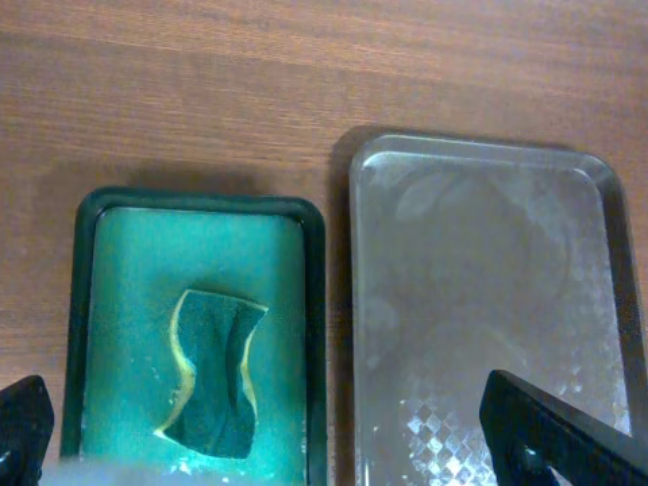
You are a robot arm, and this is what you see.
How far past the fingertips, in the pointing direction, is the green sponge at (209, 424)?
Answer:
6.2 in
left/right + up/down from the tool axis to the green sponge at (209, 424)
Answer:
left 1.7 in, down 7.3 in
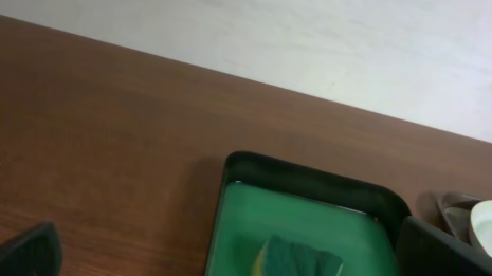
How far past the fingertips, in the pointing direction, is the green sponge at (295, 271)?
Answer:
4.3 in
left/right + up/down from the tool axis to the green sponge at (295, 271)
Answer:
right 1.9 in, down 5.7 in
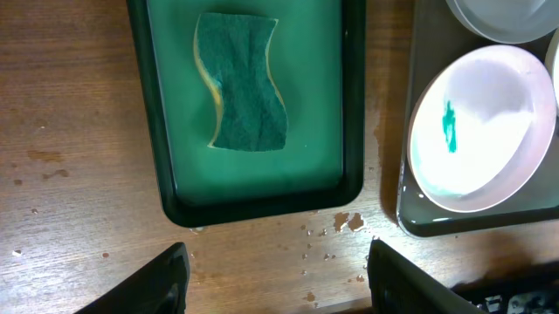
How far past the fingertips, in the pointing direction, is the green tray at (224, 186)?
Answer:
6.9 in
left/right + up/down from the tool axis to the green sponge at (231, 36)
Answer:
left 1.5 in, up 2.3 in
